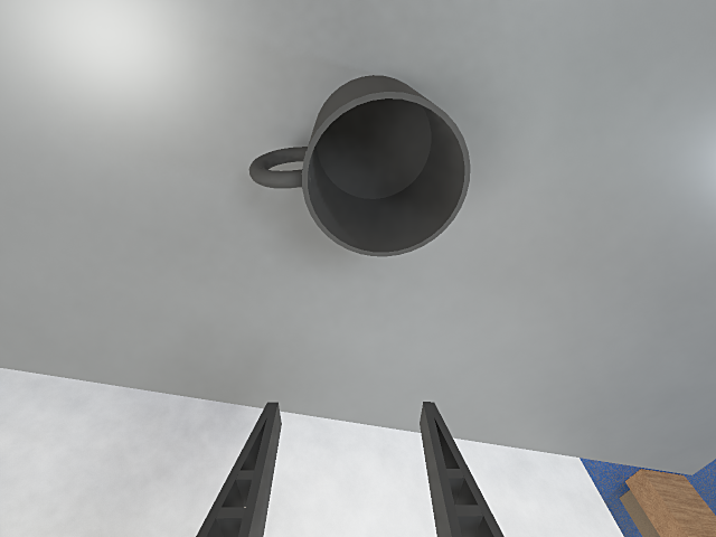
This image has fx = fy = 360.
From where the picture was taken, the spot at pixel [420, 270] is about 33.8 cm away.
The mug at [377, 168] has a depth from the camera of 28.1 cm.
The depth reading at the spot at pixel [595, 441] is 50.1 cm.
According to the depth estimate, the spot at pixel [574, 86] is 26.0 cm from the camera.
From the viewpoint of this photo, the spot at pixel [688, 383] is 44.1 cm away.
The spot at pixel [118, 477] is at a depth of 49.3 cm.
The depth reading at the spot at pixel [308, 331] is 37.4 cm.
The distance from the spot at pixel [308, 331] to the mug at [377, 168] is 18.2 cm.
